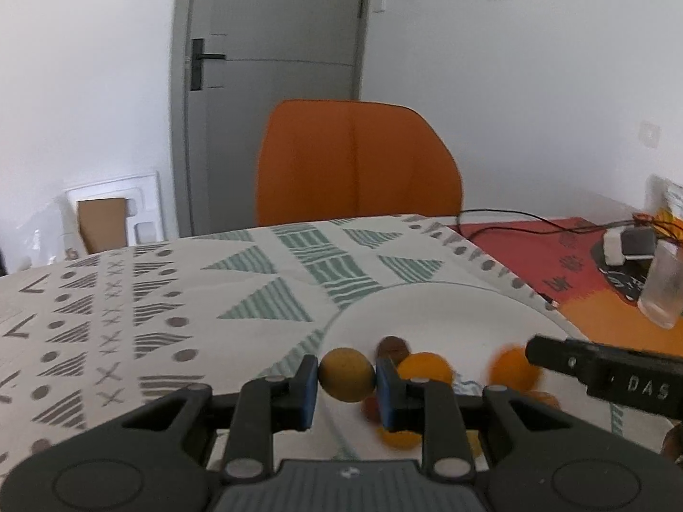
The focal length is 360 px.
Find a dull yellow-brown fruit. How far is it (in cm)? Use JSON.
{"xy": [346, 380], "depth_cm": 13.6}
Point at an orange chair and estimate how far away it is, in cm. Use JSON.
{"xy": [357, 162], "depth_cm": 75.4}
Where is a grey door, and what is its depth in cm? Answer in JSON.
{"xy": [276, 81], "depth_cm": 139.6}
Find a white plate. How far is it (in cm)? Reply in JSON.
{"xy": [472, 305], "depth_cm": 29.1}
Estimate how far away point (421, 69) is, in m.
1.166
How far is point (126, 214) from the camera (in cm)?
133.9
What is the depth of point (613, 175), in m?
0.636
